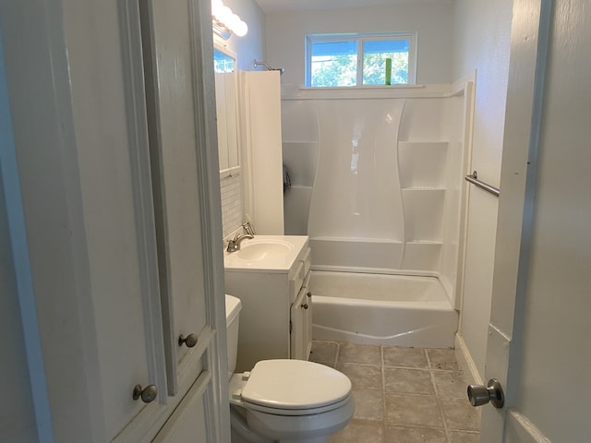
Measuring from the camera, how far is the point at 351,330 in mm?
3033

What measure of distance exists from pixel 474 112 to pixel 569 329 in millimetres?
2246

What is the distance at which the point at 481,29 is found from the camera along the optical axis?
2.45 metres

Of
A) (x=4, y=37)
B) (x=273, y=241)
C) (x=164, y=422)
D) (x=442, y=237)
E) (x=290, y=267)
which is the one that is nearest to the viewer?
(x=4, y=37)

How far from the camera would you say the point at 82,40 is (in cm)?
55

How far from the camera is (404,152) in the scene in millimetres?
3637

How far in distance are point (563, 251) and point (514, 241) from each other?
0.15 meters

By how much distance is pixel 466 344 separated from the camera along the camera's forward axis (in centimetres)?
266

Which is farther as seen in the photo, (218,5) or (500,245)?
(218,5)

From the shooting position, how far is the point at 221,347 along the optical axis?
1.17 metres

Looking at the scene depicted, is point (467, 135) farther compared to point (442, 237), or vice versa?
point (442, 237)

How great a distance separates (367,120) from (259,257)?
1702mm

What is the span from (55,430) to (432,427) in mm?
2052

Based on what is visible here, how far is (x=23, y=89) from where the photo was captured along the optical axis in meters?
0.45

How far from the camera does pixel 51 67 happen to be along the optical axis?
476mm

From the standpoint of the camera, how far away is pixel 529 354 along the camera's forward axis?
2.56 ft

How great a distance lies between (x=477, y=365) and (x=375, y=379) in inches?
22.8

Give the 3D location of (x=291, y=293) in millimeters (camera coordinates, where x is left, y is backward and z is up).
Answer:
(20, -2148, -353)

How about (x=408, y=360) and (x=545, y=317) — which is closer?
(x=545, y=317)

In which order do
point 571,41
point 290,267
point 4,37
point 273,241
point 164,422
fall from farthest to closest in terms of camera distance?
point 273,241
point 290,267
point 164,422
point 571,41
point 4,37

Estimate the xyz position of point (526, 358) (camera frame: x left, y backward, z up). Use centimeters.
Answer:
(-42, -79, -25)

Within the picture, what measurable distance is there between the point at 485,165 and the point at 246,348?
5.22 ft

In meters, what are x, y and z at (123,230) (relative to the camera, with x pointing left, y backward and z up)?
(0.26, -0.65, -0.01)
